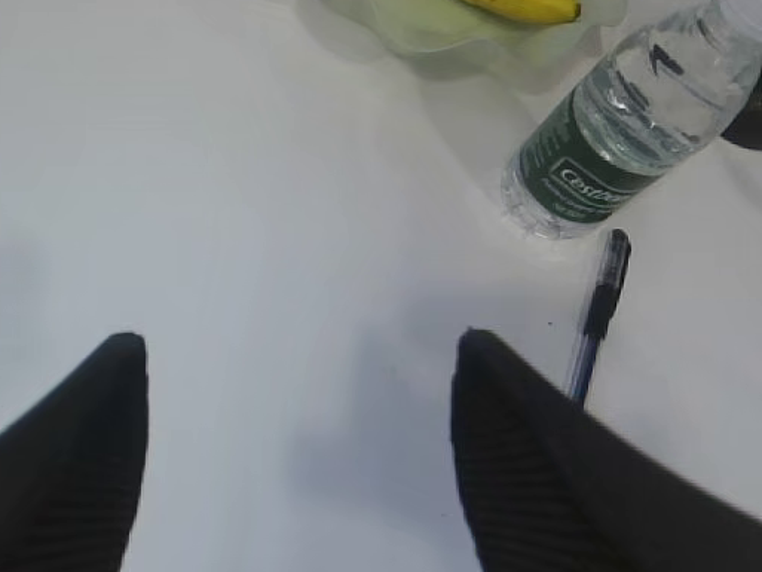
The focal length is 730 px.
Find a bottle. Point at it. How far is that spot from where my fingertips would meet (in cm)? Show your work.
Where the fingertips would meet: pixel (301, 384), depth: about 12.0 cm
Bottle: pixel (675, 82), depth: about 30.2 cm
Ahead = object depth - fingertip depth = 30.2 - 12.0 = 18.2 cm
Right of the fingertips: about 15.7 cm
Down from the fingertips: about -7.6 cm
Straight-line distance = sqrt(ahead^2 + right^2 + down^2) = sqrt(18.2^2 + 15.7^2 + (-7.6)^2) = 25.2 cm
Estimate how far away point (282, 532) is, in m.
0.316
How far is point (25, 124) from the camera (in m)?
0.386
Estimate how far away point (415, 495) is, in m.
0.333
